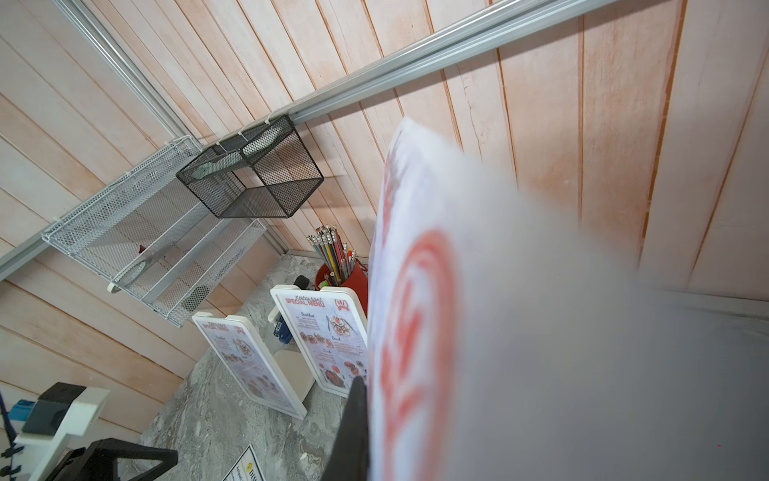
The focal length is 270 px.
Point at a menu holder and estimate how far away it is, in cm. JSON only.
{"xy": [276, 379], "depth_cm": 44.8}
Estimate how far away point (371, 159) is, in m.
0.504
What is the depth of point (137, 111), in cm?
67.8
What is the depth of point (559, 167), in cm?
35.1
